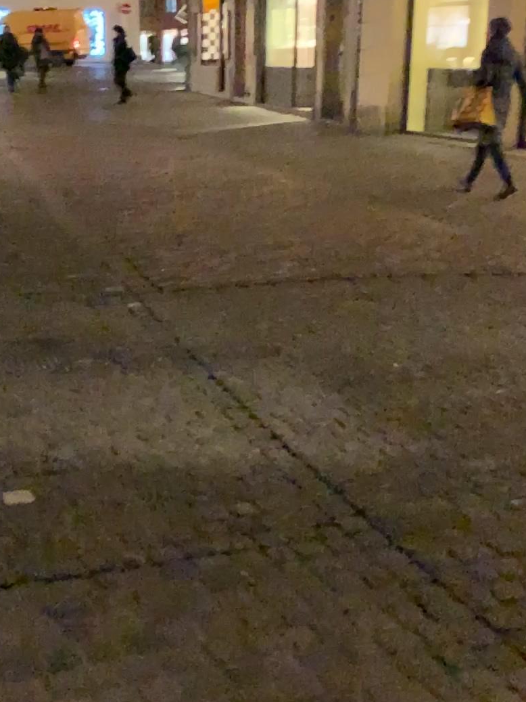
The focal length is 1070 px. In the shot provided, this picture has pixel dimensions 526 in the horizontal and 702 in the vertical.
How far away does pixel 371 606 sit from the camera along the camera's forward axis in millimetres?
2620

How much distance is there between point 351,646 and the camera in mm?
2430

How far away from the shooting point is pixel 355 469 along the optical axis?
3.45 metres

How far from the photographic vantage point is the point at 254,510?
3143 mm

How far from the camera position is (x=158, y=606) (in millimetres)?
2584

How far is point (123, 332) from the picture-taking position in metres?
4.94

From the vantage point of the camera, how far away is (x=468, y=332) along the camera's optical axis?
16.4ft

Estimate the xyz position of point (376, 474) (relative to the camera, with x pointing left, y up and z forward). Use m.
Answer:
(-0.36, -0.39, 3.42)

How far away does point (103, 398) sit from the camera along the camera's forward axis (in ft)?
13.4

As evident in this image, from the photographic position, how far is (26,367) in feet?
14.5
